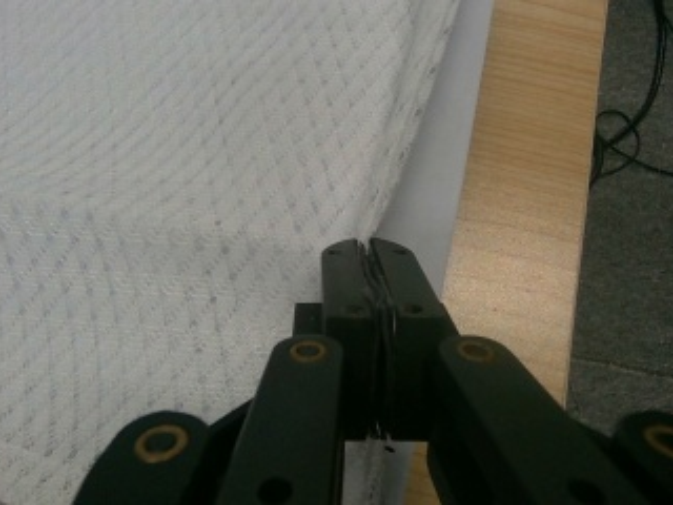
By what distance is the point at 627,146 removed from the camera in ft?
3.023

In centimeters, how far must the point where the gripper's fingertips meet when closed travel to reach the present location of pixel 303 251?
1.6

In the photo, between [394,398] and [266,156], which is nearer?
[394,398]

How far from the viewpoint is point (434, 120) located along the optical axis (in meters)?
0.140

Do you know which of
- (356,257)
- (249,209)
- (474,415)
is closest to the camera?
(474,415)

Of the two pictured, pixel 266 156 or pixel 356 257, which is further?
pixel 266 156

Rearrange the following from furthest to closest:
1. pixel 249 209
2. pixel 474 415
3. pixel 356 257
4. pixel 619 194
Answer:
pixel 619 194, pixel 249 209, pixel 356 257, pixel 474 415

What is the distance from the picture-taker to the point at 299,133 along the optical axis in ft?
0.441

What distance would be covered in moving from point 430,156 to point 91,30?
0.124 meters

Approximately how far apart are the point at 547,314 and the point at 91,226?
13.1 centimetres

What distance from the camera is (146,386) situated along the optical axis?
10.4 centimetres

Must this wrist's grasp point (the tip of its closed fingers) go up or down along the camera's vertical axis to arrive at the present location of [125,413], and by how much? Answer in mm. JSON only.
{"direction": "down", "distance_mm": 30}

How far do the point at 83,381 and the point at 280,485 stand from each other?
7.8 cm

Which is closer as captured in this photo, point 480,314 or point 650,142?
point 480,314

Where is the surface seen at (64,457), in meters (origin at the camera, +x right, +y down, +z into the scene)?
(-0.060, 0.046, 0.099)

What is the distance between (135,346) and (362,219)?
2.52 inches

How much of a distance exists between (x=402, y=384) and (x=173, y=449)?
0.038 metres

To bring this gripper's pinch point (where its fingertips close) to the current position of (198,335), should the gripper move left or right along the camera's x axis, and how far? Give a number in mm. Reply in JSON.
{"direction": "left", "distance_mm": 39}

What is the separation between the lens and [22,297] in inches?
4.53

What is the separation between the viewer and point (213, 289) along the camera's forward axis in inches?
4.50

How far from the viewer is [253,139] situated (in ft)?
0.443

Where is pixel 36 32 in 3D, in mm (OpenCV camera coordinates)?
(-105, -77, 155)

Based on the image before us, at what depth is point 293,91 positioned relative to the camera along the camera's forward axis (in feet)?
0.465

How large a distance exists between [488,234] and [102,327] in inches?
4.35

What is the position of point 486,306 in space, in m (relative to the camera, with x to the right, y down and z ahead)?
(0.044, 0.016, 0.134)

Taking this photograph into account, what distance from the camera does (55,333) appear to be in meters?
0.111

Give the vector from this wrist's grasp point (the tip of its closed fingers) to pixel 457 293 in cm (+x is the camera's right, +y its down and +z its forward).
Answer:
(2.9, 0.6, 2.2)
